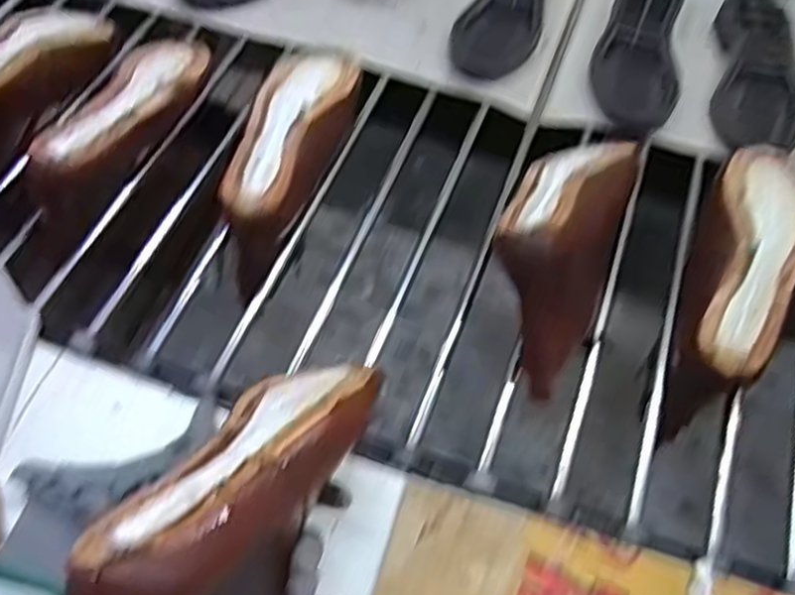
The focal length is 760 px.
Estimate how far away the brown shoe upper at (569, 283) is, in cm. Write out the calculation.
Edges: (609, 141), (534, 399)
Physical span ≈ 23.3 cm
Span in the image = √((609 - 534)² + (399 - 141)²) = 269 px
Depth = focal length × physical span / span in the image = 760 × 23.3 / 269 = 65.8 cm
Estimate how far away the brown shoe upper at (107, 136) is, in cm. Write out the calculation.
Edges: (201, 41), (47, 223)
Physical span ≈ 23.5 cm
Span in the image = √((201 - 47)² + (223 - 41)²) = 238 px
Depth = focal length × physical span / span in the image = 760 × 23.5 / 238 = 75.0 cm
